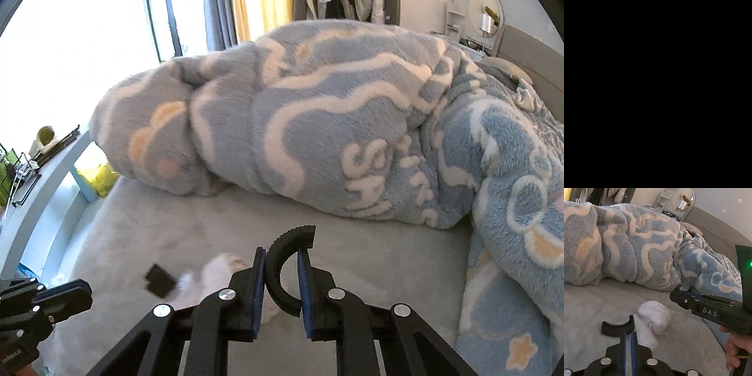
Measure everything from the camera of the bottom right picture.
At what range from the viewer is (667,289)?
15.13 inches

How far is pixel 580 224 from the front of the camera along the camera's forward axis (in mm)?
160

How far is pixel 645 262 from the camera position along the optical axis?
0.933ft

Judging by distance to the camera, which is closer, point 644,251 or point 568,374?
point 568,374

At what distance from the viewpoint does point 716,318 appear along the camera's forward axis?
137 millimetres

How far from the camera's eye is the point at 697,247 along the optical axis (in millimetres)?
506

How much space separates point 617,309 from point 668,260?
0.620ft

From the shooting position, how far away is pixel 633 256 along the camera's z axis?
263 millimetres

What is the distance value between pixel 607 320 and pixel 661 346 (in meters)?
0.102

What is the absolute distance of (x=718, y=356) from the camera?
0.264 meters

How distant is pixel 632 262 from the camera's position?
26.2cm

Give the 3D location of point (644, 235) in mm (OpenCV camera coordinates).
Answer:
(-30, -116, 312)

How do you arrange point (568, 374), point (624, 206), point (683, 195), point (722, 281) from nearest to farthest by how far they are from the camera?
point (568, 374)
point (624, 206)
point (722, 281)
point (683, 195)

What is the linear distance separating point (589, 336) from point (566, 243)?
0.135 meters

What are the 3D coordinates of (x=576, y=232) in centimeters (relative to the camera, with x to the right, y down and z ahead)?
(-11.2, -7.7, 15.6)

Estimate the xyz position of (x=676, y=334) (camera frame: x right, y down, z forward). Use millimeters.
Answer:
(40, 105, 254)

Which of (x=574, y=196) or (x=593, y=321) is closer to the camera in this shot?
(x=593, y=321)

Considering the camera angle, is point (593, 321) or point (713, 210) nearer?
point (593, 321)

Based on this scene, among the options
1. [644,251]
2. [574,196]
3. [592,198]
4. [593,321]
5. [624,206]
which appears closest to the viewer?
[593,321]

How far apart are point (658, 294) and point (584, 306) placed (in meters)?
0.199

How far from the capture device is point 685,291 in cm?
23.6

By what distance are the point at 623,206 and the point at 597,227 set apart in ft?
0.526

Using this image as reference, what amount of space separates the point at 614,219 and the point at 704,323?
1.153 feet
